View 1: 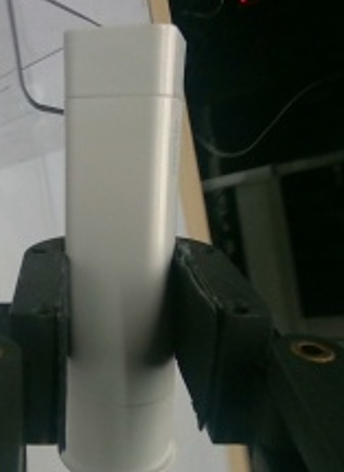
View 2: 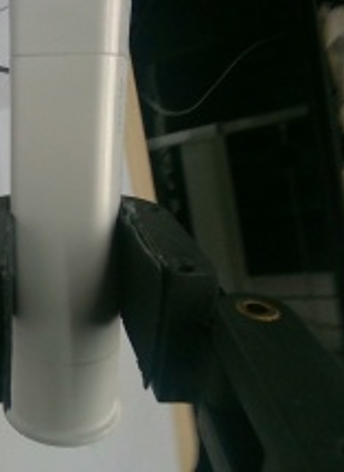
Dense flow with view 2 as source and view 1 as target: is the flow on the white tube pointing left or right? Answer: Right.
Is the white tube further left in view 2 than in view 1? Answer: Yes.
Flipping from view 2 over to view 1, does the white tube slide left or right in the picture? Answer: Right.
